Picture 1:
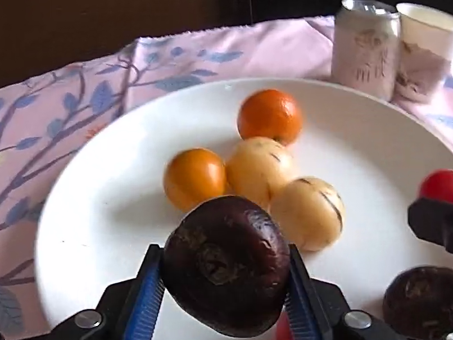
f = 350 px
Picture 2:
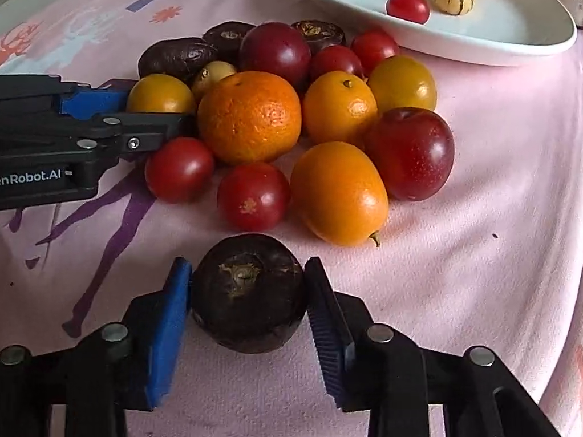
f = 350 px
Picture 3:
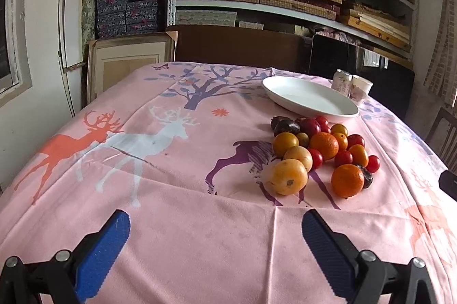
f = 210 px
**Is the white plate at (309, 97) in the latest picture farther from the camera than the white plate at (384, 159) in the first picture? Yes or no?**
yes

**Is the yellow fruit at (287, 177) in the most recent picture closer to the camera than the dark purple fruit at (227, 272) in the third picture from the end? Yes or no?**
no

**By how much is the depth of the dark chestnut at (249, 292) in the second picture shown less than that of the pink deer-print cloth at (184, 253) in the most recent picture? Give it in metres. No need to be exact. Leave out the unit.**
0.06

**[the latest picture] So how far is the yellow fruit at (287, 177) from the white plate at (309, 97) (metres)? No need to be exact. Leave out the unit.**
0.40

